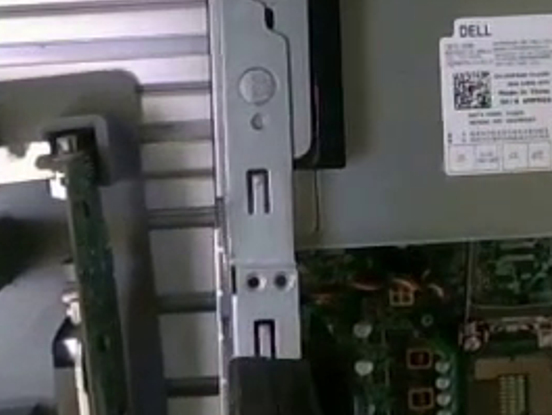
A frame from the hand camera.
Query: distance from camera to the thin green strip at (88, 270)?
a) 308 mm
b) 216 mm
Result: a)
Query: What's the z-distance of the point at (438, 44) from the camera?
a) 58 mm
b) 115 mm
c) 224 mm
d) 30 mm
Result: c)
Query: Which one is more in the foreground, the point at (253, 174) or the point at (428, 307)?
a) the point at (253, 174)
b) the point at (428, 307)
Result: a)
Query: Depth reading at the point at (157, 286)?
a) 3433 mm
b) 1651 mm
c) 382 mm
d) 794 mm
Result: c)
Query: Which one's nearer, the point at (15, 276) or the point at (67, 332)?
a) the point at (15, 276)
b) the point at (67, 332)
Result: b)
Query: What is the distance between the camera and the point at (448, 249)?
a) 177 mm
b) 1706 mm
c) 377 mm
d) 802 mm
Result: c)
